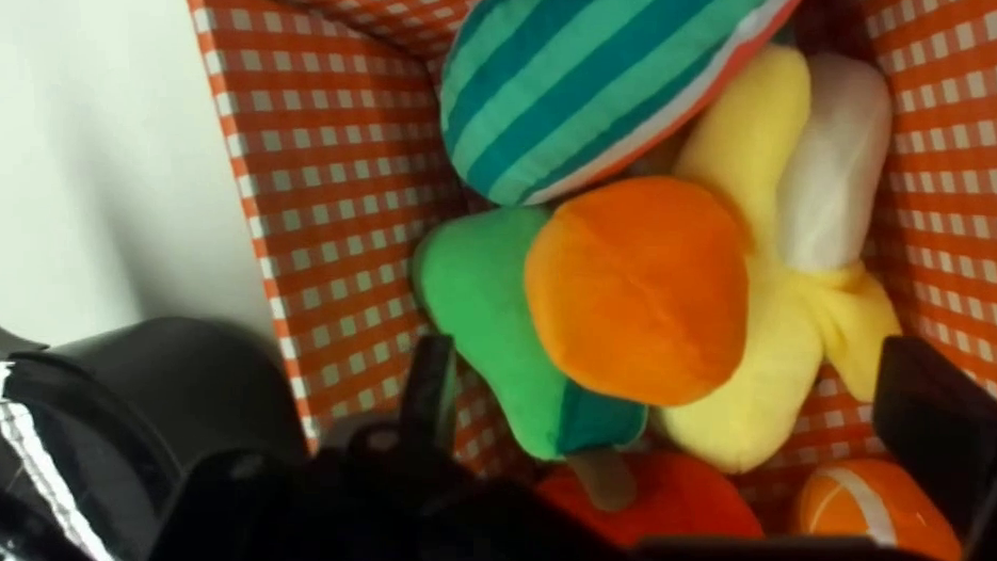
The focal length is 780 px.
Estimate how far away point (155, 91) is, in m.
0.312
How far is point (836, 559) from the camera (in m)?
0.093
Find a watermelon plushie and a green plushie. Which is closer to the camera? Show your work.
Watermelon plushie: pixel (637, 36), depth ~ 15.1 cm
Green plushie: pixel (492, 323), depth ~ 21.6 cm
Comparison: 15.1 < 21.6
Closer: watermelon plushie
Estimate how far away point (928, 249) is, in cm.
20.9
